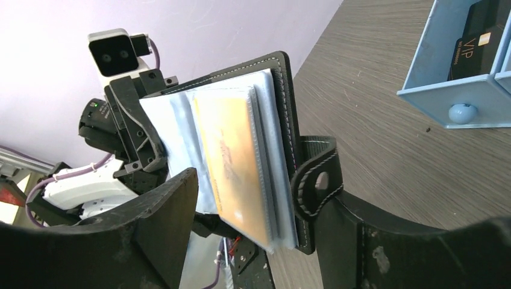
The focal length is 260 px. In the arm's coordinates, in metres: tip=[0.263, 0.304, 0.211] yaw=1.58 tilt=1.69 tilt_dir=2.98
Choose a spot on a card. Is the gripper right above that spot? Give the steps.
Card: pixel (232, 162)
Where the gripper would land: (251, 174)
Gap right in the image ≈ 0.001 m
Gap up in the image ≈ 0.001 m
Image right, in the arm's axes = (cos(yaw), sin(yaw)) = (cos(1.58), sin(1.58)) = (-0.009, 1.000)
Image up, in the arm's axes = (-sin(yaw), cos(yaw)) = (-1.000, -0.009)
Move = gap right * image right + gap up * image up = 0.001 * (-0.009, 1.000) + 0.001 * (-1.000, -0.009) = (-0.001, 0.001) m
Target = tip + move = (0.263, 0.304) + (-0.001, 0.001) = (0.262, 0.305) m
Length of the move = sqrt((-0.001)^2 + 0.001^2) = 0.001 m
Lined up (within 0.02 m)? 0.001 < 0.02, so yes
